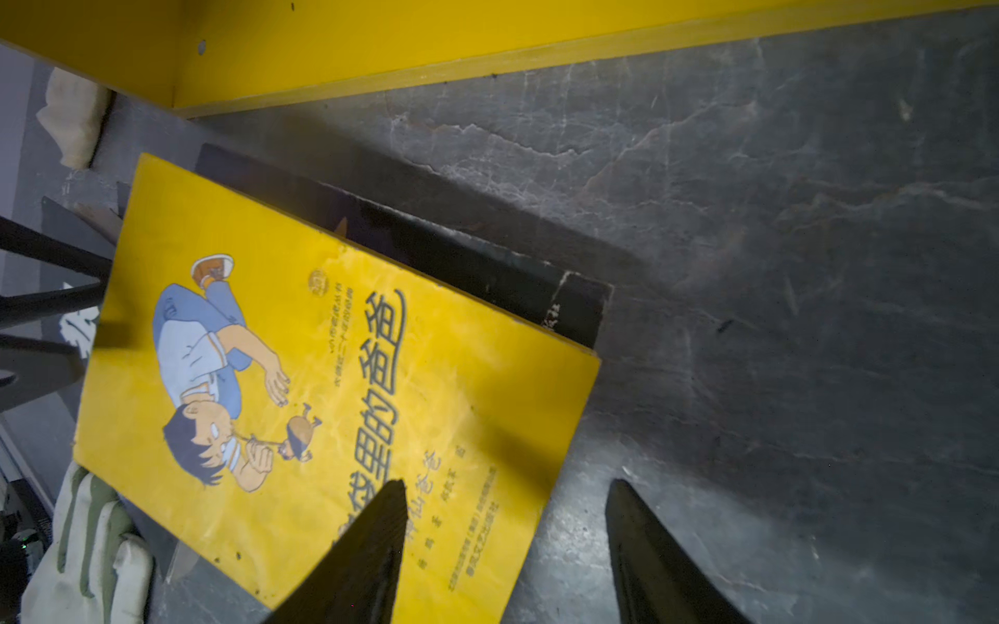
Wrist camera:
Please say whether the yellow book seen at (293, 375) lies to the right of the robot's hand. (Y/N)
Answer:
N
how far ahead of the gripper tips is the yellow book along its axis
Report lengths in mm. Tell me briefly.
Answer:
About 49 mm, forward only.
